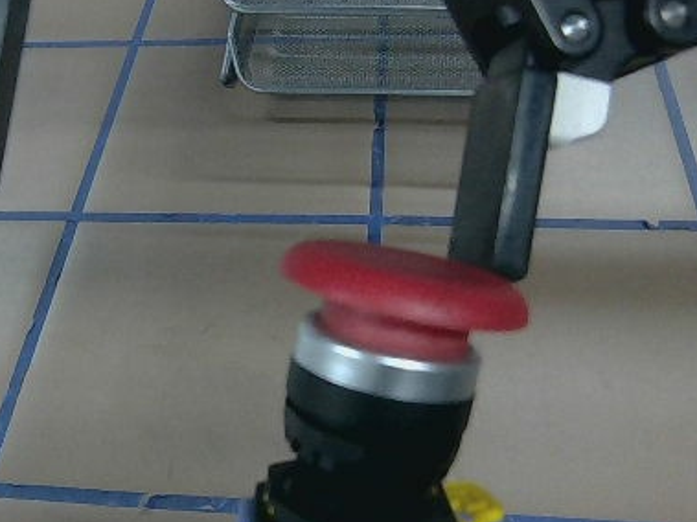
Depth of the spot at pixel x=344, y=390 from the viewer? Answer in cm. About 13.1 cm
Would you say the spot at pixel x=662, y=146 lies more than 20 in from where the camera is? Yes
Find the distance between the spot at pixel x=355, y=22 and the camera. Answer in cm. About 80.8 cm
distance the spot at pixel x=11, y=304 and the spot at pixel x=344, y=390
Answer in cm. About 53.5 cm
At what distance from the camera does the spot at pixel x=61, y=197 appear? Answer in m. About 0.677 m
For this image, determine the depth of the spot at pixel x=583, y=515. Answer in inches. About 19.6 in
